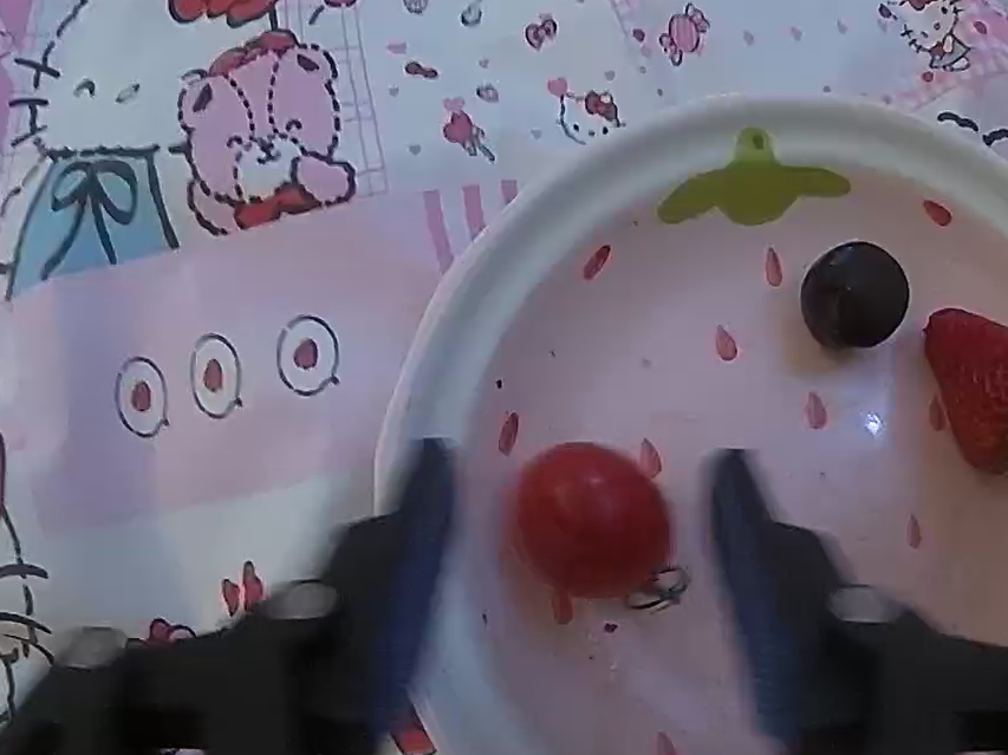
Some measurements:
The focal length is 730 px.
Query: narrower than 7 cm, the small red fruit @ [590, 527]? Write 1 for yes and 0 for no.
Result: 1
